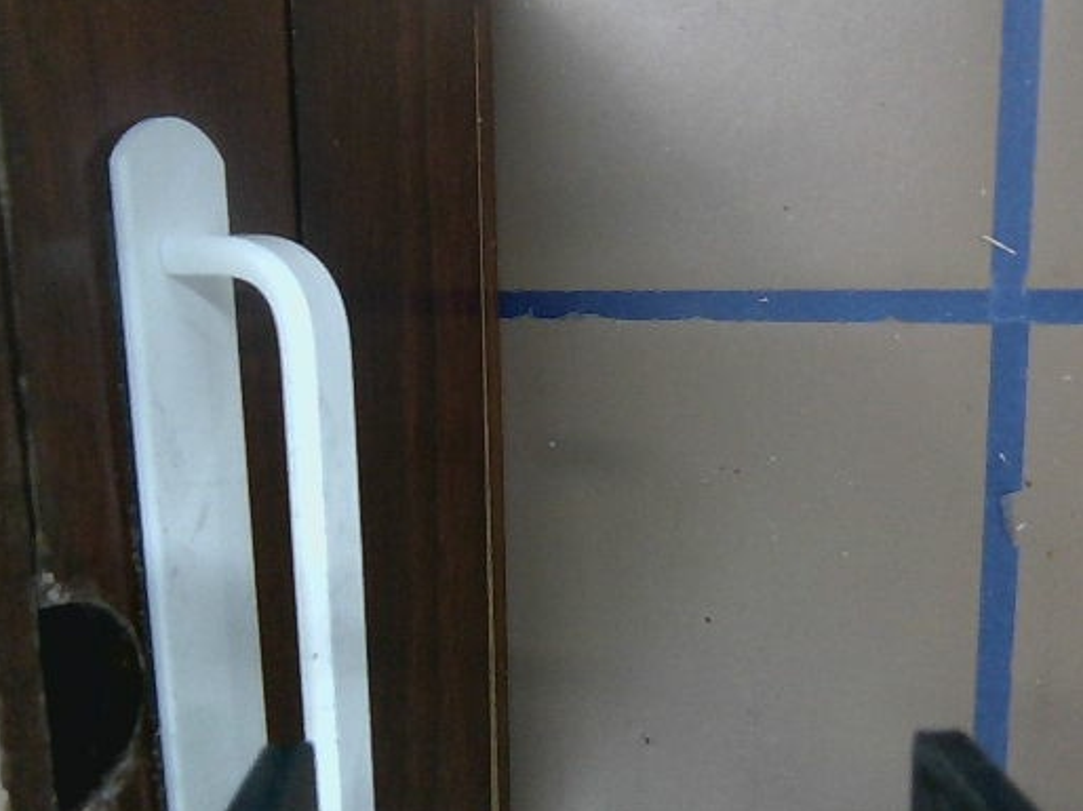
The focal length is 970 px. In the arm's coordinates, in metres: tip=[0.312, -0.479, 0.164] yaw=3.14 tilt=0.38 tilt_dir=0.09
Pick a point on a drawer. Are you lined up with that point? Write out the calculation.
Drawer: pixel (384, 317)
Spot straight below the gripper: (766, 520)
Error right in the image ≈ -0.089 m
Error up in the image ≈ 0.068 m
Image right, in the arm's axes = (cos(yaw), sin(yaw)) = (cos(3.14), sin(3.14)) = (-1.000, 0.002)
Image up, in the arm's axes = (-sin(yaw), cos(yaw)) = (-0.002, -1.000)
Move = error right × image right + error up × image up = -0.089 × (-1.000, 0.002) + 0.068 × (-0.002, -1.000) = (0.089, -0.068) m
Goal = tip + move = (0.312, -0.479) + (0.089, -0.068) = (0.401, -0.547) m
Distance to move = √(0.089² + (-0.068)²) = 0.112 m
Lined up (within 0.02 m)? 0.112 ≥ 0.02, so no
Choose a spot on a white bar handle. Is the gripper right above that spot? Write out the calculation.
White bar handle: pixel (312, 525)
Spot straight below the gripper: (766, 520)
Error right in the image ≈ -0.057 m
Error up in the image ≈ 0.034 m
Image right, in the arm's axes = (cos(yaw), sin(yaw)) = (cos(3.14), sin(3.14)) = (-1.000, 0.002)
Image up, in the arm's axes = (-sin(yaw), cos(yaw)) = (-0.002, -1.000)
Move = error right × image right + error up × image up = -0.057 × (-1.000, 0.002) + 0.034 × (-0.002, -1.000) = (0.057, -0.034) m
Goal = tip + move = (0.312, -0.479) + (0.057, -0.034) = (0.369, -0.513) m
Distance to move = √(0.057² + (-0.034)²) = 0.066 m
Lined up (within 0.02 m)? 0.066 ≥ 0.02, so no
